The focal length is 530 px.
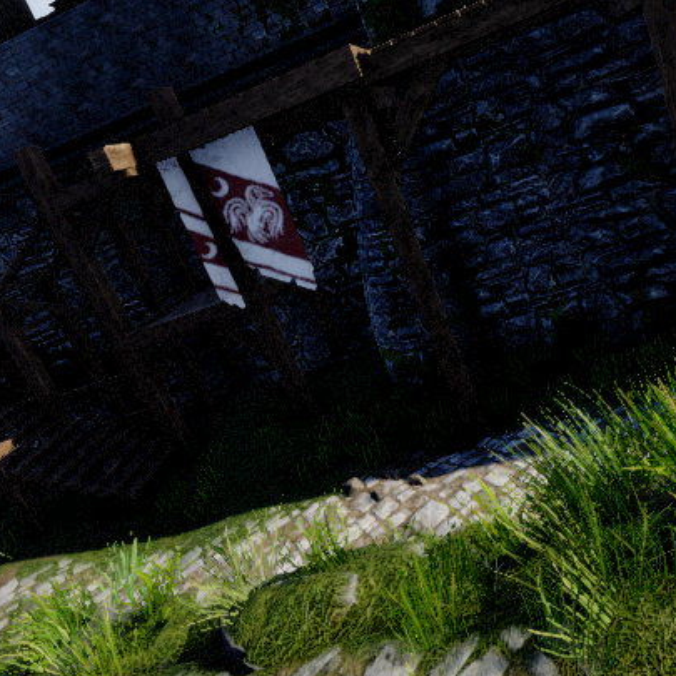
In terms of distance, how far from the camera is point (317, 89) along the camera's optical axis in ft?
22.5

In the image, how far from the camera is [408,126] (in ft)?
22.8

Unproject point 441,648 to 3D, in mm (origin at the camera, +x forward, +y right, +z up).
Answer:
(3267, 619, -1733)

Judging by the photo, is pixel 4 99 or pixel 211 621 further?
pixel 4 99

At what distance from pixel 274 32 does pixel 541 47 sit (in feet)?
20.2

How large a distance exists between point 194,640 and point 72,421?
8785mm

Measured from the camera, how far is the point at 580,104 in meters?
8.02

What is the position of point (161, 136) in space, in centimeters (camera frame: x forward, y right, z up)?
(783, -255, 301)

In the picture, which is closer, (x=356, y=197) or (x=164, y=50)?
(x=356, y=197)

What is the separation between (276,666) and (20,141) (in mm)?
14095

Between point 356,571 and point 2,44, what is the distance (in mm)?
14533

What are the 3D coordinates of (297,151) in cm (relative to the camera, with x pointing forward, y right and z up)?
(1277, -93, 465)

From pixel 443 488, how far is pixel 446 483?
11cm

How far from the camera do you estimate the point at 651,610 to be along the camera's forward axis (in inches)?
101

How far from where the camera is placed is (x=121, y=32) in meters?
12.0

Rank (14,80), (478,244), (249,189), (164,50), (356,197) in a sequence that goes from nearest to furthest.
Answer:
(249,189) → (478,244) → (356,197) → (164,50) → (14,80)

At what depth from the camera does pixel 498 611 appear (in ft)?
11.0

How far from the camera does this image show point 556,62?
7.95 metres

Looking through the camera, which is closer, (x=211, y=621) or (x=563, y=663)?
(x=563, y=663)

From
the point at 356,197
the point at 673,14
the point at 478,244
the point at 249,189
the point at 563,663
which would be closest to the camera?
the point at 563,663

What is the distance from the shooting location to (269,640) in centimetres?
424

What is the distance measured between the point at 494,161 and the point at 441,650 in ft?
25.0

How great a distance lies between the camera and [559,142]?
8339 millimetres
